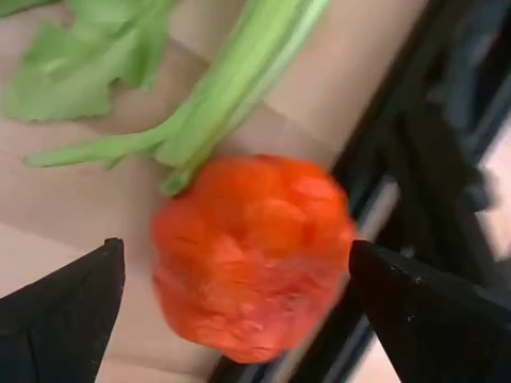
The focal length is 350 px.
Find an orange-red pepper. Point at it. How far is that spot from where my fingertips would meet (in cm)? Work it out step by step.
Where the fingertips would meet: pixel (244, 252), depth: about 10.9 cm
Orange-red pepper: pixel (247, 255), depth: about 11.5 cm
Forward = object depth - fingertip depth = 11.5 - 10.9 = 0.6 cm
Right of the fingertips: about 0.1 cm
Down from the fingertips: about 0.2 cm
Straight-line distance = sqrt(forward^2 + right^2 + down^2) = sqrt(0.6^2 + 0.1^2 + 0.2^2) = 0.6 cm
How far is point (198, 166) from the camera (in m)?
0.128
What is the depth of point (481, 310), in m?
0.063
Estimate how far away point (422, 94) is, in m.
0.148
